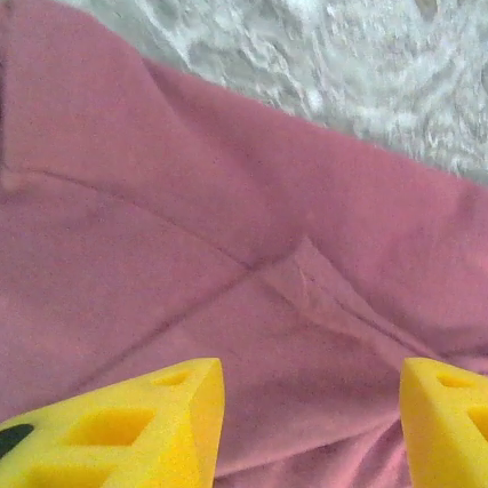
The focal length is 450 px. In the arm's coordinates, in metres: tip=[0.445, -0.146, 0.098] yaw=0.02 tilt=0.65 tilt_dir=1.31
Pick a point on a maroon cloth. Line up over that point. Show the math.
Maroon cloth: pixel (137, 220)
Where the gripper would land: (275, 351)
Gap right in the image ~ -0.046 m
Gap up in the image ~ 0.043 m
Image right, in the arm's axes = (cos(yaw), sin(yaw)) = (cos(0.02), sin(0.02)) = (1.000, 0.020)
Image up, in the arm's axes = (-sin(yaw), cos(yaw)) = (-0.020, 1.000)
Move = gap right * image right + gap up * image up = -0.046 * (1.000, 0.020) + 0.043 * (-0.020, 1.000) = (-0.047, 0.042) m
Target = tip + move = (0.445, -0.146) + (-0.047, 0.042) = (0.398, -0.104) m
Distance to move = sqrt((-0.047)**2 + 0.042**2) = 0.063 m
Lined up before the move (within 0.02 m)? 0.063 >= 0.02, so no
